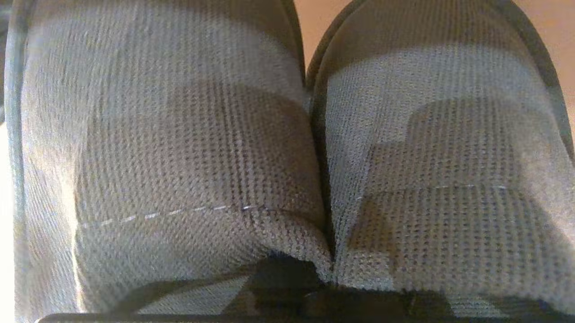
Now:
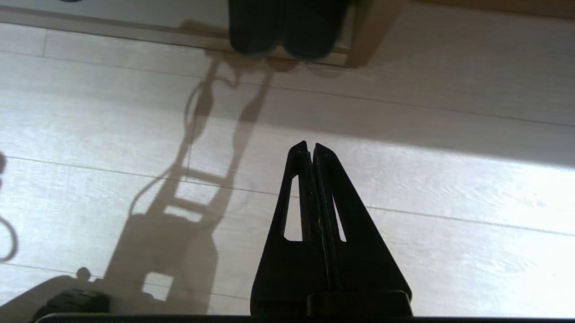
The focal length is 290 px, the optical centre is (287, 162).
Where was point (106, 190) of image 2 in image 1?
out of view
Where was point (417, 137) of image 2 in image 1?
out of view
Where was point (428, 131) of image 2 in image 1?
out of view
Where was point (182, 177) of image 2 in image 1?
out of view
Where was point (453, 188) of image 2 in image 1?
out of view
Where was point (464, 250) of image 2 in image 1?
out of view
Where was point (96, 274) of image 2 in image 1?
out of view
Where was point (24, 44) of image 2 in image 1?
out of view
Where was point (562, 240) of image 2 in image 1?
out of view
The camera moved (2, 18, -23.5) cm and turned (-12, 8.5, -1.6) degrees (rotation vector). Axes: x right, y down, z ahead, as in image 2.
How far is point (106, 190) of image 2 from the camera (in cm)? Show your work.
Match in image 1: out of view, so can't triangulate
Depth by eye ≈ 53.3 cm
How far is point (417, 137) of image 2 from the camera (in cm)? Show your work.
Match in image 1: out of view, so can't triangulate
Depth by eye ≈ 52.1 cm
